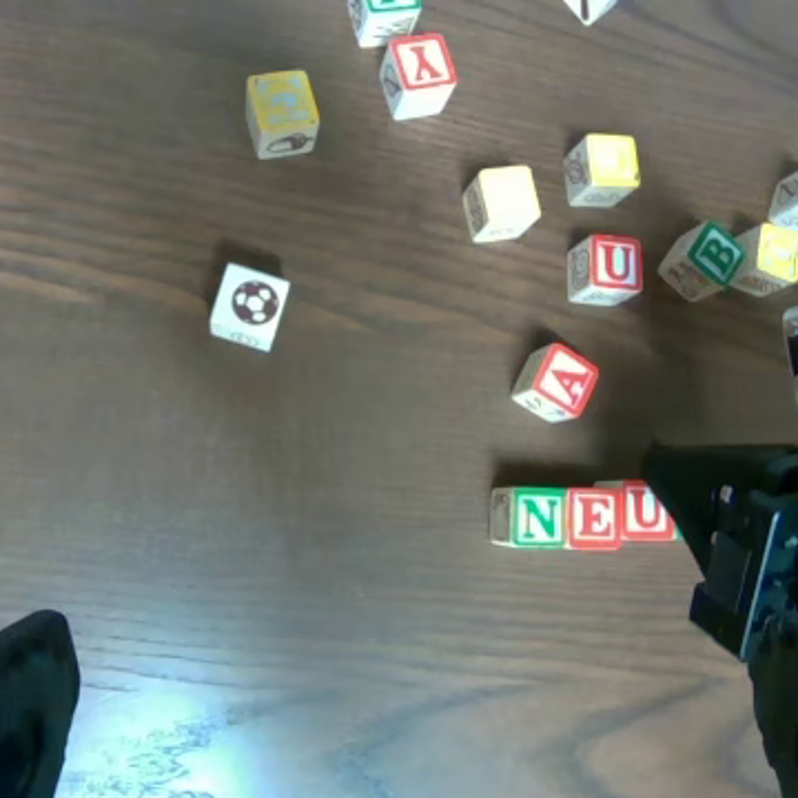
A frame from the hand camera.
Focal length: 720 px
To make the yellow-faced cube at (x=282, y=111) bump the red-faced cube at (x=604, y=262) by a sideways shove, should the shove go rightward or leftward, as the camera sees it?
rightward
If the red-faced cube at (x=604, y=262) and the yellow-faced cube at (x=282, y=111) got mixed up and traded places, where would the yellow-faced cube at (x=282, y=111) sit relative to the red-faced cube at (x=604, y=262) afterward, right or left?
right
